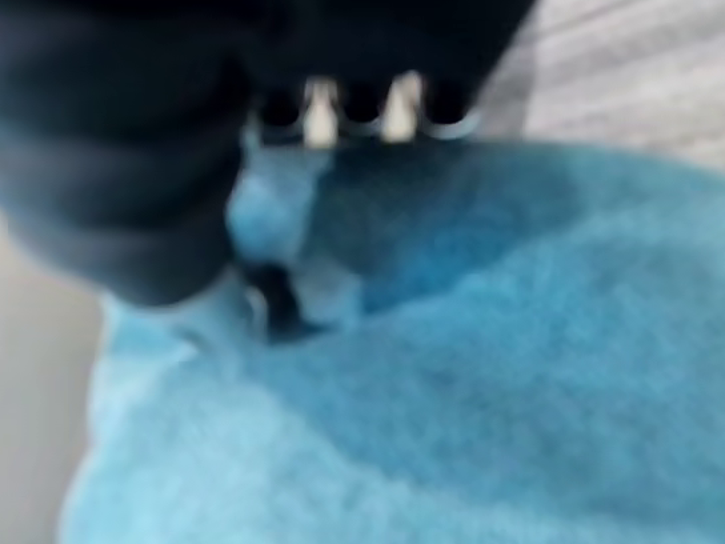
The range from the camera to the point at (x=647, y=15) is 35 cm.
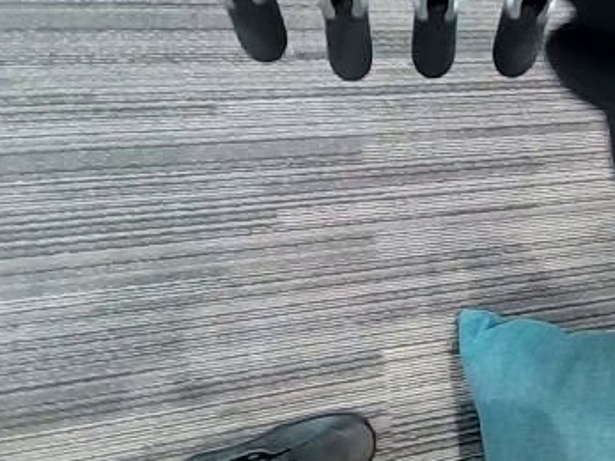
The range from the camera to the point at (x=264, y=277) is 57 cm.
